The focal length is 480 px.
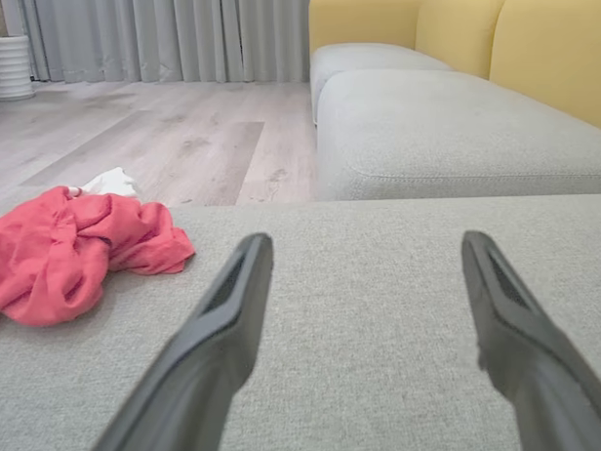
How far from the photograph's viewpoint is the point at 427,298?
304 mm

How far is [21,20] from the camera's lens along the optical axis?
11.741 ft

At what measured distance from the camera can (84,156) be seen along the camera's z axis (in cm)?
195.5

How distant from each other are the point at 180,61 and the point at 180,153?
2018 millimetres

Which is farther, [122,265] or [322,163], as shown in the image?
[322,163]

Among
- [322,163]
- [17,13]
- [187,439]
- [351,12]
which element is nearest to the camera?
[187,439]

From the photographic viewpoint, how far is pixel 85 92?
328.4cm

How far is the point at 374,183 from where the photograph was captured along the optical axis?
685mm

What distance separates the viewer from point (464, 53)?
1.814 m

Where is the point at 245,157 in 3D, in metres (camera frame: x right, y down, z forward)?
(-0.209, -0.266, 1.893)

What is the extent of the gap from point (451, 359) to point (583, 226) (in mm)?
223

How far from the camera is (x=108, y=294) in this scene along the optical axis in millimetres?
338

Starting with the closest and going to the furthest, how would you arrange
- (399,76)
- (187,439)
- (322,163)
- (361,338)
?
(187,439) < (361,338) < (322,163) < (399,76)

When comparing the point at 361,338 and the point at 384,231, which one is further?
the point at 384,231

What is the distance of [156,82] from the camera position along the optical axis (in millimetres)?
3711

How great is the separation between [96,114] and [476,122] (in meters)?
2.343

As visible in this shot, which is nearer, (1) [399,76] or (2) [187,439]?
(2) [187,439]

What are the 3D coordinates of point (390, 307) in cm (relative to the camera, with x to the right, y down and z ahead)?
(5.7, 5.2, 29.8)

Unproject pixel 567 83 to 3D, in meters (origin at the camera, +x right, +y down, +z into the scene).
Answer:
(0.662, -0.354, 1.093)

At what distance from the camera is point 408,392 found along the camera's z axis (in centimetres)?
23.8

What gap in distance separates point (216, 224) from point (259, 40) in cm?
345.7

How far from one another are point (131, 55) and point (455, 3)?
2592 millimetres

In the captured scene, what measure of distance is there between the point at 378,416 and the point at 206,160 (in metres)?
1.730
